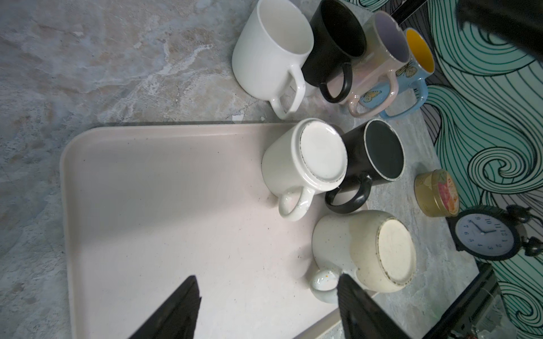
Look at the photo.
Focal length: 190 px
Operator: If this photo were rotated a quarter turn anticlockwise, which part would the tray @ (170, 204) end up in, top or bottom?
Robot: bottom
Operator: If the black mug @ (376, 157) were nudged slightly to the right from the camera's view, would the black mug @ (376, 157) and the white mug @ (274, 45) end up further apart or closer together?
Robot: further apart
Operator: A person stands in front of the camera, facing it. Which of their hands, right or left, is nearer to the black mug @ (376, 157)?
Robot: left
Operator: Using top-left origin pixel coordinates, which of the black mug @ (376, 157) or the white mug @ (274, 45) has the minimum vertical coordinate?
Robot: the white mug
